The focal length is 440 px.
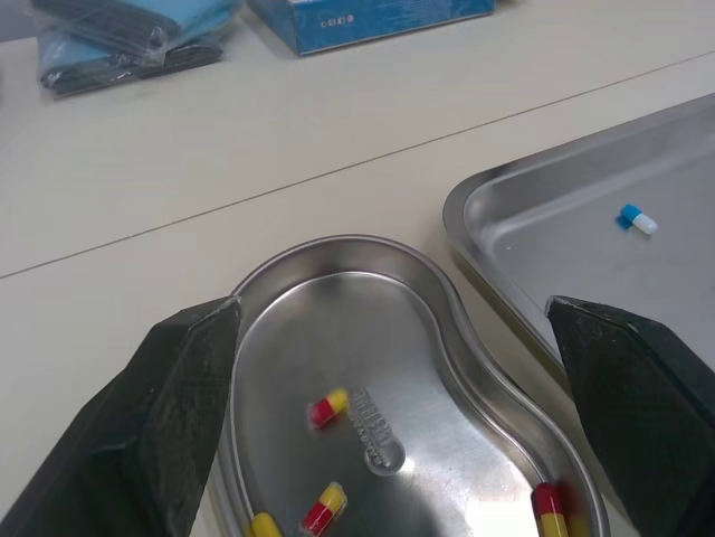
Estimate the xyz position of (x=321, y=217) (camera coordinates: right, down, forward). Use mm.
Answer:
(-22, -30, 265)

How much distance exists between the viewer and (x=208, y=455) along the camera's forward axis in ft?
0.257

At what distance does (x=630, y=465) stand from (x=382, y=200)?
0.708 ft

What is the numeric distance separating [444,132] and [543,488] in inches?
9.65

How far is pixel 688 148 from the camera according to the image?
0.295m

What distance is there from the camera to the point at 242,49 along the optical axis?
44.2cm

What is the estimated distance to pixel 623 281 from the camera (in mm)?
224

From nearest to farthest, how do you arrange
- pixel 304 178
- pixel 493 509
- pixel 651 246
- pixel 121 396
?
pixel 121 396 < pixel 493 509 < pixel 651 246 < pixel 304 178

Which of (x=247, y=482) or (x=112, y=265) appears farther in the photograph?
(x=112, y=265)

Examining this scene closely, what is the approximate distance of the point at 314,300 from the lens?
0.214 metres

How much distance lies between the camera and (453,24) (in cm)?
47.1

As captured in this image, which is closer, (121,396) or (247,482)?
(121,396)

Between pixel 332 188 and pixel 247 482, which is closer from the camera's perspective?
pixel 247 482

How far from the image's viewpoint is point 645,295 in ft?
0.711

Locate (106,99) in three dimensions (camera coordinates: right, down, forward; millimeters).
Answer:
(-221, -147, 385)

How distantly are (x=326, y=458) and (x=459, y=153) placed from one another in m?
0.218

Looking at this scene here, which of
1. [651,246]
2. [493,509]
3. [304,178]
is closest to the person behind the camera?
[493,509]

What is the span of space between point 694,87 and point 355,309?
35.0cm

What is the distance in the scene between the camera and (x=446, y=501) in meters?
0.154

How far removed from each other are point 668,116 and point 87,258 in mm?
368

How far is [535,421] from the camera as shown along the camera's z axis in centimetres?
15.7

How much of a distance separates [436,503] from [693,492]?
0.109 metres

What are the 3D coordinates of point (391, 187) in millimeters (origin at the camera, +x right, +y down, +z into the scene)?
(21, -51, 281)
